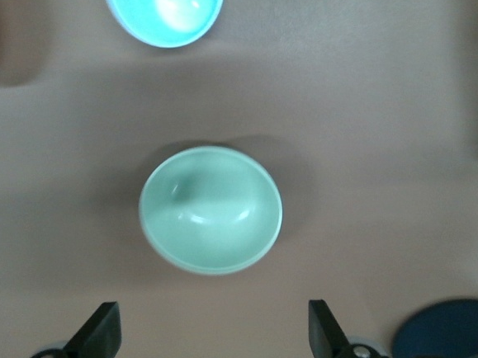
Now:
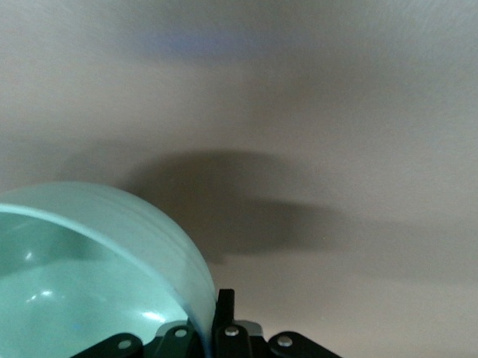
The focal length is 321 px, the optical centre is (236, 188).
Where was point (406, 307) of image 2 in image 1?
[336, 201]
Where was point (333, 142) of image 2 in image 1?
[280, 113]
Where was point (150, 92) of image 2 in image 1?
[188, 101]
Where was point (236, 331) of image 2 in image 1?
on the gripper
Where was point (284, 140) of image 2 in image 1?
[257, 116]
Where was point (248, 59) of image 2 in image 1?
[236, 79]
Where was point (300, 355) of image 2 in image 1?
on the gripper
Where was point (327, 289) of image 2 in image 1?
[293, 200]
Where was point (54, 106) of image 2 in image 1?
[131, 116]
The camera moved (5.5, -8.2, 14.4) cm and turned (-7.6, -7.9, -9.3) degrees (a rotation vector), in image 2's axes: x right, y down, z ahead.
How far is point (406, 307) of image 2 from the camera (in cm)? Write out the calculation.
Same point in image 1: (336, 201)
Lens distortion: small
Without the rotation = (336, 201) rotated by (7.6, 7.9, 9.3) degrees = (387, 179)
Parallax in y = 179 - 307 = -128 px
Pixels from centre = 179 - 188 = -9 px
Depth = (focal length × move down - pixels from centre × move ahead) / parallax = (321 × (-8.2) - (-9) × 14.4) / (-128) = (-2632.2 - (-129.6)) / (-128) = -2502.6 / (-128) = 19.6 cm
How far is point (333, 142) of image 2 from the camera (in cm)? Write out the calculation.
Same point in image 1: (280, 113)
Lens distortion: small
Without the rotation = (280, 113) rotated by (7.6, 7.9, 9.3) degrees = (345, 76)
Parallax in y = 76 - 142 = -66 px
Pixels from centre = 76 - 188 = -112 px
Depth = (focal length × move down - pixels from centre × move ahead) / parallax = (321 × (-8.2) - (-112) × 14.4) / (-66) = (-2632.2 - (-1612.8)) / (-66) = -1019.4 / (-66) = 15.4 cm
